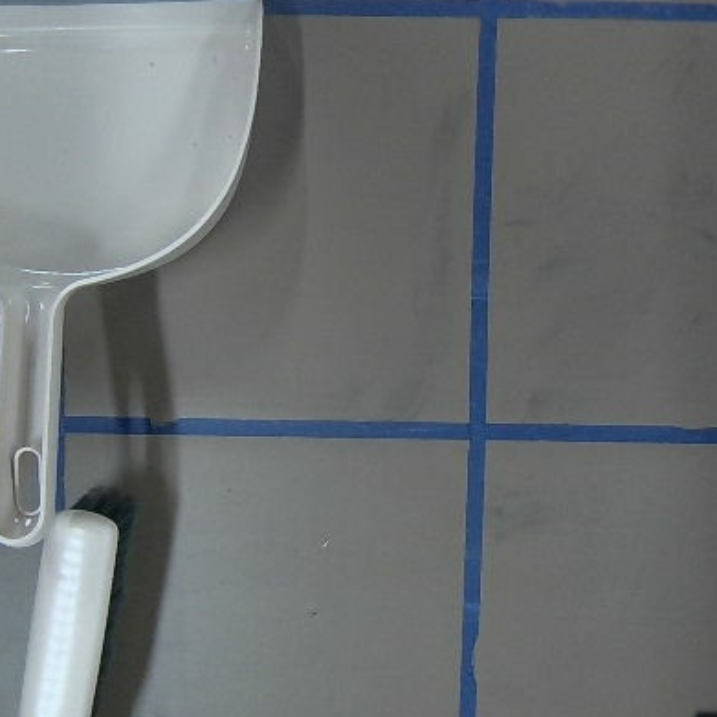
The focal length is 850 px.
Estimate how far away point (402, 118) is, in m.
0.48
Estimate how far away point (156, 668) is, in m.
0.50
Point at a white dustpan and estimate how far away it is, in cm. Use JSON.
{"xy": [35, 153], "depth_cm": 47.9}
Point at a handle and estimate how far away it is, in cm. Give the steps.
Location: (22, 446)
Edges: (17, 546), (32, 287)
Span in the image = sqrt((32 - 17)^2 + (546 - 287)^2) = 259 px
Physical span ≈ 12.8 cm
Depth = focal length * physical span / span in the image = 850 * 12.8 / 259 = 42.0 cm
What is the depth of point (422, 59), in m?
0.48
